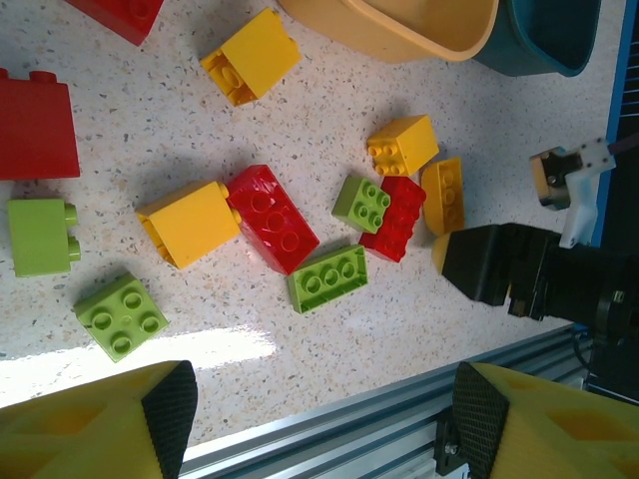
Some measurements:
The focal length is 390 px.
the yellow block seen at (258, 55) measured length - 49 millimeters
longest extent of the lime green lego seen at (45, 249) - 31 millimeters
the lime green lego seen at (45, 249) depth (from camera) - 160 millimeters
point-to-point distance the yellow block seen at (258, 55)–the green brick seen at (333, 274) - 154 millimeters
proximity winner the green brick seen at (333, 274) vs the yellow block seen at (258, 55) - The yellow block
